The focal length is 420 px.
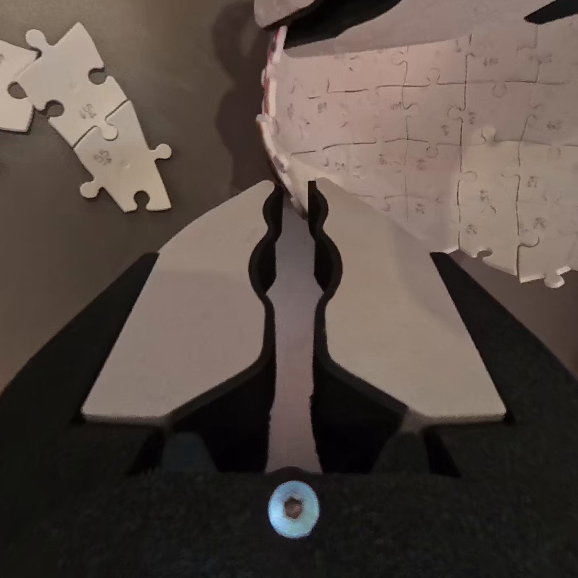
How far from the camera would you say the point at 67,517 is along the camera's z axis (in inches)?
2.14

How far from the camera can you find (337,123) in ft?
0.540

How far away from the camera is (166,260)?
93 mm

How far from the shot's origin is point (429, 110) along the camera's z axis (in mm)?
171

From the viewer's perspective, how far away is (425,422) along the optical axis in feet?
0.217

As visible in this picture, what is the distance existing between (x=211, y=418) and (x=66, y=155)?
0.382 feet

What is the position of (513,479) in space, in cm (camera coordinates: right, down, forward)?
(3.0, 2.4, 6.0)

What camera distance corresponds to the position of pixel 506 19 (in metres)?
0.078

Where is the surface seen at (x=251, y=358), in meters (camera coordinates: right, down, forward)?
(-0.006, 0.011, 0.074)

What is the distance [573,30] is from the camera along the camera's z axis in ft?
0.437

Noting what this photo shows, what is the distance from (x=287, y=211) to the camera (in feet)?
0.593

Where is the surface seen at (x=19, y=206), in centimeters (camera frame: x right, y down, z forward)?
(-9.0, -2.9, 14.1)

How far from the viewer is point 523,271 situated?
153 mm
